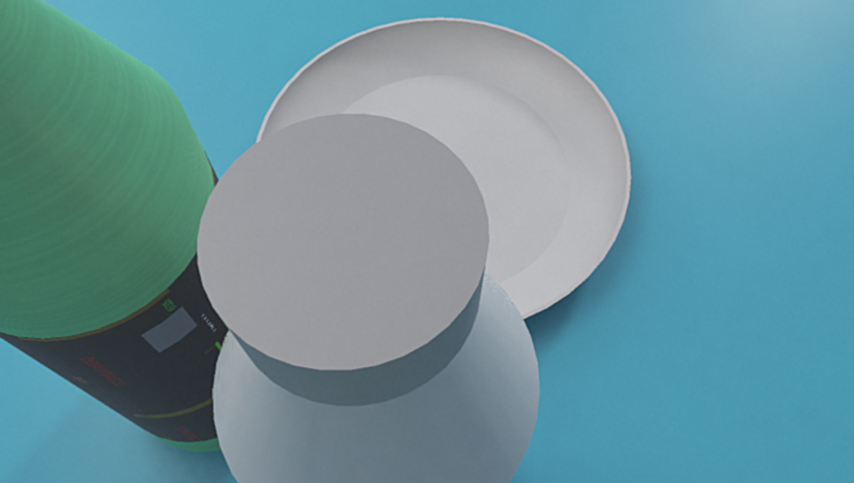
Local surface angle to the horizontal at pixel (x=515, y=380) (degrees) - 67°
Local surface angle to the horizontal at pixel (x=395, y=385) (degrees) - 90°
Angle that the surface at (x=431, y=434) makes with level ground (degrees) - 67°
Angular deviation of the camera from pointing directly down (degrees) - 28°
